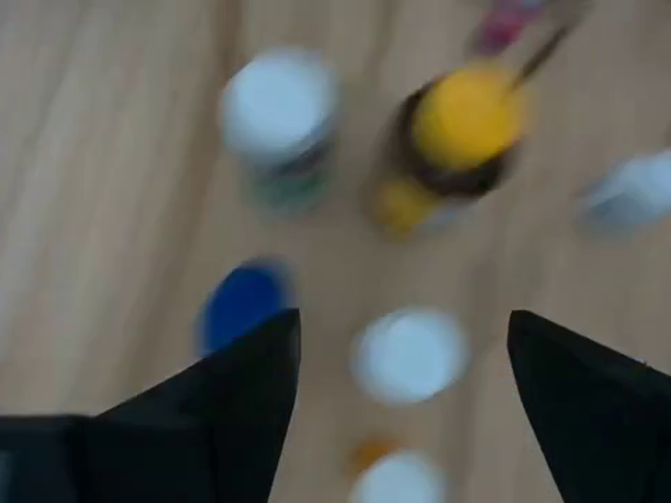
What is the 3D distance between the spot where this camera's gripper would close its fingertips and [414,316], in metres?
0.129

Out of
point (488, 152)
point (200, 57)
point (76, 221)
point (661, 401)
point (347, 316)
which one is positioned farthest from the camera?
point (200, 57)

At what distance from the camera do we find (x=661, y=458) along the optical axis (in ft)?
0.185

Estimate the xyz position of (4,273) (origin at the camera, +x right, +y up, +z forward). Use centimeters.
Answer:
(-24.8, -1.6, 35.7)

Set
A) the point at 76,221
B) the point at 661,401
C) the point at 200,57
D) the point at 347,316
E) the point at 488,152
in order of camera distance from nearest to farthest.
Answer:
the point at 661,401 < the point at 488,152 < the point at 347,316 < the point at 76,221 < the point at 200,57

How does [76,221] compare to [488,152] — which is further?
[76,221]

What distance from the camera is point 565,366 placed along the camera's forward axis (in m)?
0.079

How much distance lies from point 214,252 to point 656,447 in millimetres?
304

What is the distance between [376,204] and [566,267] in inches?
7.59

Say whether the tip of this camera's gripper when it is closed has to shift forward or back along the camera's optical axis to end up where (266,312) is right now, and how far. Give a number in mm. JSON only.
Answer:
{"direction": "forward", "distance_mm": 122}

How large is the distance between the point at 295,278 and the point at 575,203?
26.9 centimetres

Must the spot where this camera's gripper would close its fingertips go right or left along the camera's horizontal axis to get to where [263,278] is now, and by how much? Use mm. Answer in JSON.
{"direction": "left", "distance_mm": 55}

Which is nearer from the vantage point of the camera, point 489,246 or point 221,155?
point 221,155

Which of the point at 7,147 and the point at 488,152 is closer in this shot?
the point at 488,152

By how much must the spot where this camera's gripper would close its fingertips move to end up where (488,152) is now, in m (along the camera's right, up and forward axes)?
(0.056, 0.068, 0.107)

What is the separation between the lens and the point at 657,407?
0.192 ft

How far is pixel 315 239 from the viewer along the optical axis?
335 mm

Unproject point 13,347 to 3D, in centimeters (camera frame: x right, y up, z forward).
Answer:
(-23.6, -7.0, 34.7)

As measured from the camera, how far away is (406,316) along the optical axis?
234 mm

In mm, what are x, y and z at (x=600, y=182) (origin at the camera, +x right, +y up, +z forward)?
(250, 66, 409)

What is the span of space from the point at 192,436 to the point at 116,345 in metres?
0.335

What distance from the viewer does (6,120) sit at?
1.240ft

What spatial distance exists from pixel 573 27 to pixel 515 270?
0.263 meters

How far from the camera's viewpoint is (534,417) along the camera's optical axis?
9.1 cm

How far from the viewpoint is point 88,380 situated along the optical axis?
1.136 ft

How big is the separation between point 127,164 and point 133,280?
0.095m

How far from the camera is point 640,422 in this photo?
0.198ft
